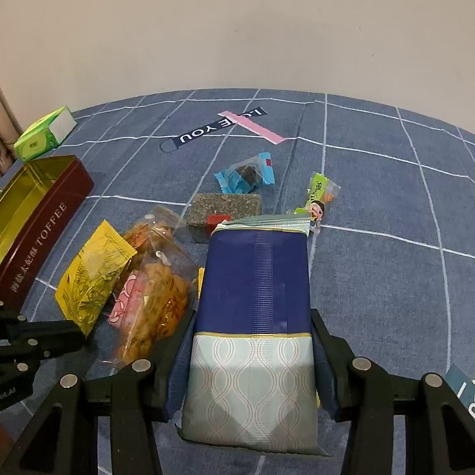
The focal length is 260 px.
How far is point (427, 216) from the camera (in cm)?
21.2
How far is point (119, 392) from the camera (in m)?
0.060
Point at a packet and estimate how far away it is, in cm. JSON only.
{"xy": [243, 176], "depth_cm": 23.0}
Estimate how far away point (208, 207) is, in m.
0.204
